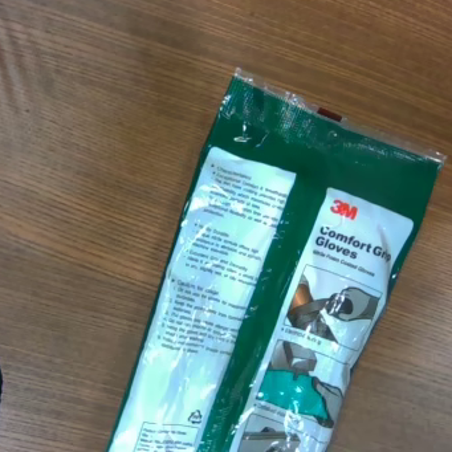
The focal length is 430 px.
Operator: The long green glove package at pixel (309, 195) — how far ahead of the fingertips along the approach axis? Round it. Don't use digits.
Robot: sixteen centimetres
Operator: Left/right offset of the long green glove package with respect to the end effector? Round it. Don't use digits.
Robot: right four centimetres
